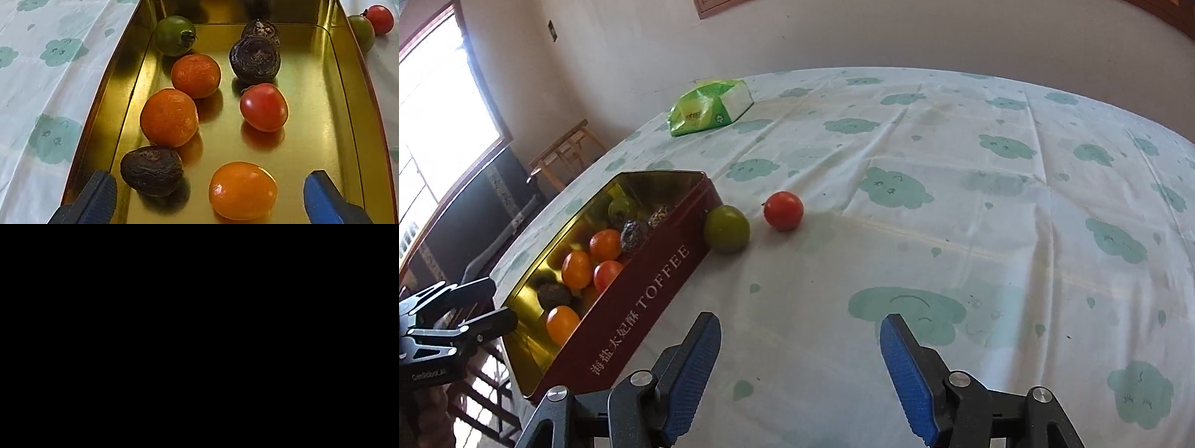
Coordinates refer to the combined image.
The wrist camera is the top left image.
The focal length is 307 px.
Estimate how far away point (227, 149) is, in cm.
21.3
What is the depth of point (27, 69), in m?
0.29
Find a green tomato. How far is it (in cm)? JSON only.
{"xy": [174, 35], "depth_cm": 25.4}
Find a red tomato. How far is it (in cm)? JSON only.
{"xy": [380, 19], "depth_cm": 26.1}
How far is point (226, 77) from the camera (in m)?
0.26
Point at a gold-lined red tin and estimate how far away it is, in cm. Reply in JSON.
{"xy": [357, 104], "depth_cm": 19.8}
